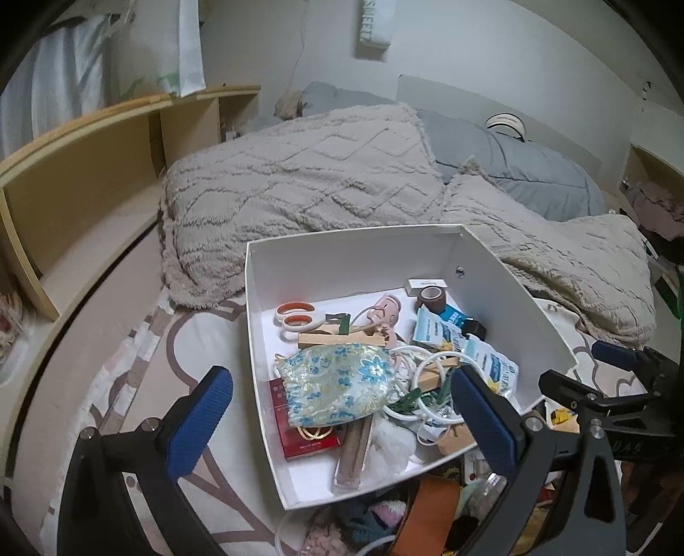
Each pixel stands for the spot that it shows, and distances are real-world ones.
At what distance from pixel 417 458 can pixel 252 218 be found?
1.249 feet

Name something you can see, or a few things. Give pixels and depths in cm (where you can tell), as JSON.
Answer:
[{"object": "white box", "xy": [351, 252], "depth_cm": 33.4}, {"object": "wooden block", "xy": [338, 339], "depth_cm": 28.2}, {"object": "floral pouch", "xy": [342, 385], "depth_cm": 21.8}, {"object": "wooden shelf", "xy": [86, 171]}]

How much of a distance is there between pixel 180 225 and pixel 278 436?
341 millimetres

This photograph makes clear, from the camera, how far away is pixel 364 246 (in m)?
0.333

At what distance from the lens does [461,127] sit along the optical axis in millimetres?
633

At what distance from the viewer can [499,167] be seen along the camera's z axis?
0.624 m

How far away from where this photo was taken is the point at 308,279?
1.126ft

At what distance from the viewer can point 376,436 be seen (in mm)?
222

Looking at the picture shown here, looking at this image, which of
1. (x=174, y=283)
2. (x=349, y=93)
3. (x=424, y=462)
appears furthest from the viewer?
(x=349, y=93)

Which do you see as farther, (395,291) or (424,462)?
(395,291)

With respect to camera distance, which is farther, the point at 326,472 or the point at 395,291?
the point at 395,291

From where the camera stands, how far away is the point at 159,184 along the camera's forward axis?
2.129 ft

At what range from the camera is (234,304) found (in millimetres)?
347

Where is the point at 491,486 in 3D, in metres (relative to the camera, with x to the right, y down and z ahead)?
(0.145, 0.184, 0.166)

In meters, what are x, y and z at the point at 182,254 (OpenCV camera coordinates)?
(-0.232, -0.057, 0.338)

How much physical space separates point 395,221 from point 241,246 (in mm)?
310

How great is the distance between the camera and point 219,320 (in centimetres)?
32.1

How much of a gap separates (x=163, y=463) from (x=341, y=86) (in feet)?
3.747
